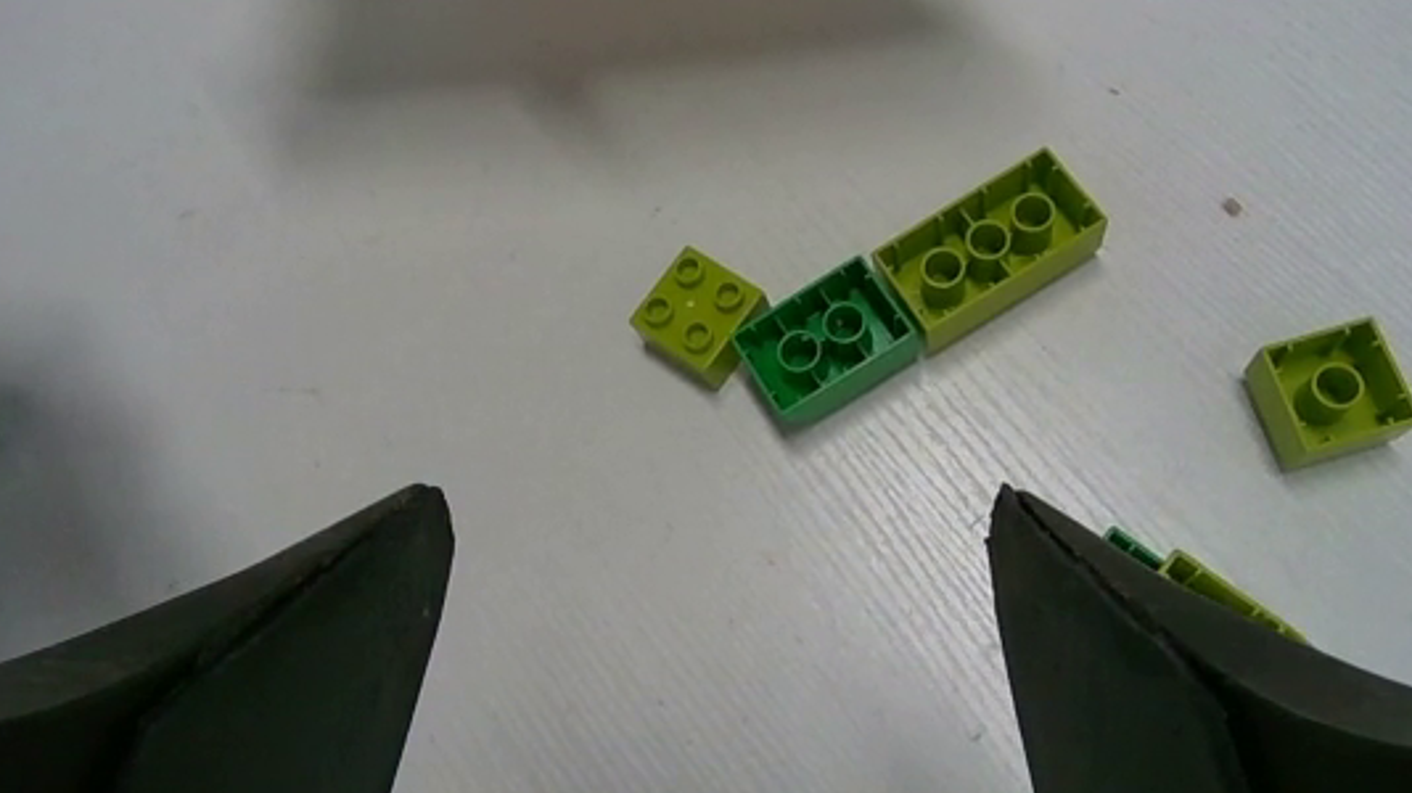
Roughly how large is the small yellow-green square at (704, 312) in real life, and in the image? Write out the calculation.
Physical size ≈ 3.4 cm
Edges: (671, 362), (731, 272)
Apparent size = √((731 - 671)² + (362 - 272)²) = 108 px
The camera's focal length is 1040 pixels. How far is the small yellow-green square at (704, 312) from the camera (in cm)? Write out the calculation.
Depth = focal length · physical size / apparent size = 1040 · 3.4 / 108 = 32.7 cm
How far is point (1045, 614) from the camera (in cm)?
12.4
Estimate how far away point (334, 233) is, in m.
0.380
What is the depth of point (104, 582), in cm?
35.0
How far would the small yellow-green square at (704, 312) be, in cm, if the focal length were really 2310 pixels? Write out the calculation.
Depth = focal length · physical size / apparent size = 2310 · 3.4 / 108 = 72.7 cm
